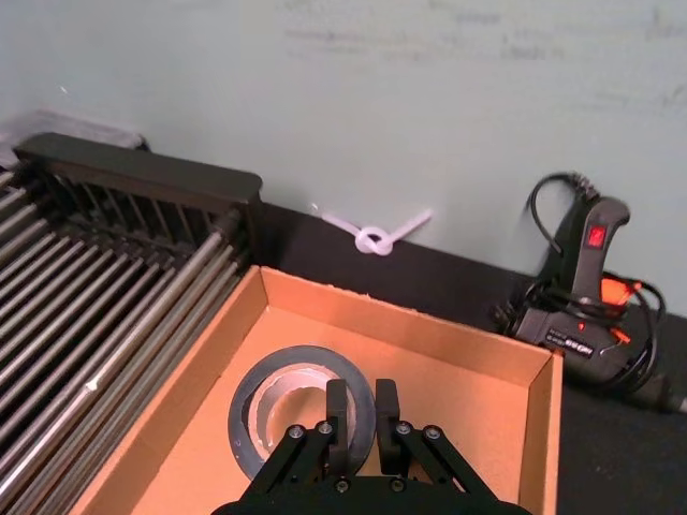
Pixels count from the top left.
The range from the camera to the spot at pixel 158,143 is 42.2 cm.
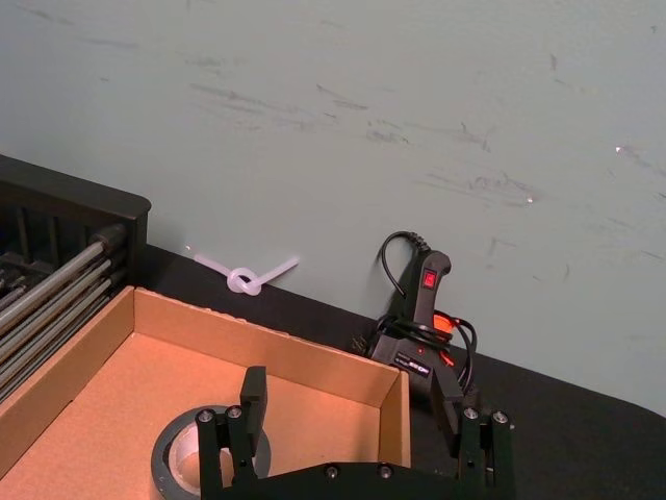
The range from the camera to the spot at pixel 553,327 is 35.0 cm.
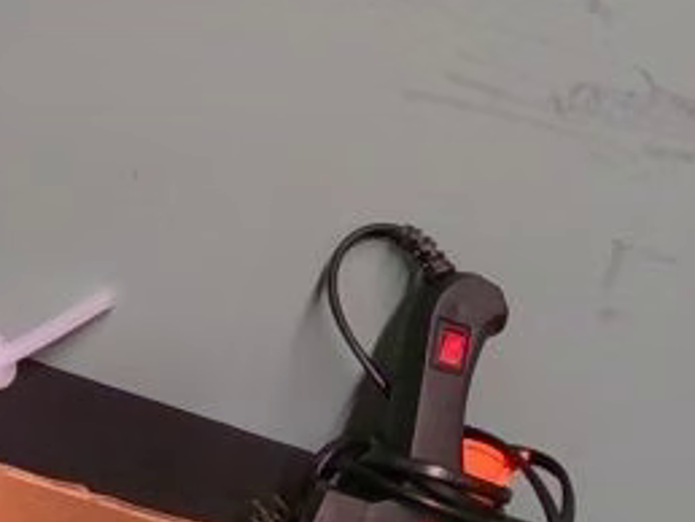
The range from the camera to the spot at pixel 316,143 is 32.8 cm.
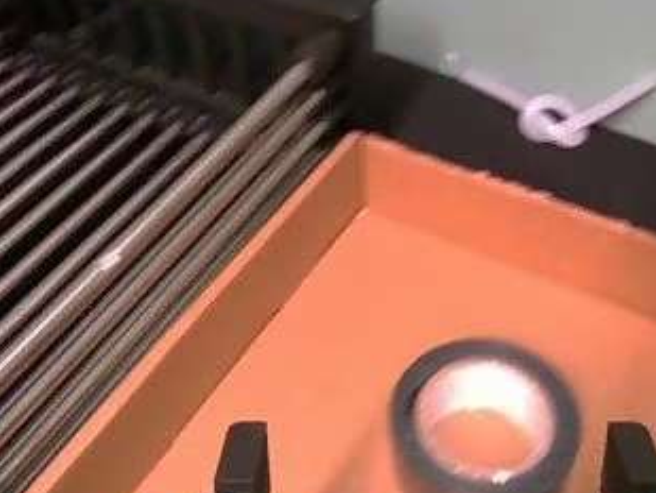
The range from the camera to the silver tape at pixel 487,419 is 28.7 cm.
